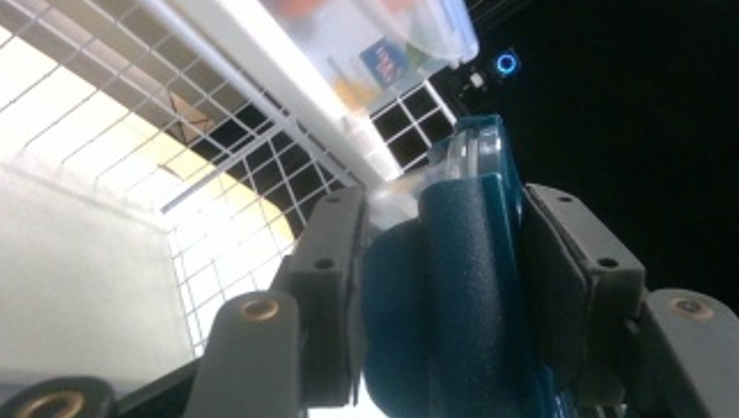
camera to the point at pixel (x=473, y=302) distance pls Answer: 3.5 in
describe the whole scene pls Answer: Grey gripper jaws close on a dark teal item in the foreground. White wire grid panels and a pale surface fill the left side, with a translucent container holding colorful things at the top. The right side is mostly black apart from a small glowing blue ring.
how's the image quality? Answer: Soft and grainy, bright left, dark right
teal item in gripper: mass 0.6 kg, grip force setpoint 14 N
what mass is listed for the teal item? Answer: The teal item's listed mass is 0.6 kg.
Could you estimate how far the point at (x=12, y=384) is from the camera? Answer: 9.6 in
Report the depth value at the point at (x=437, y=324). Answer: 3.6 in
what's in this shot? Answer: A grey two-jaw gripper is holding a dark teal object with a clear part near its top, with white wire mesh and a translucent container behind it.
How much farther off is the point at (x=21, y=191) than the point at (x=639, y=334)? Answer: 9.1 in
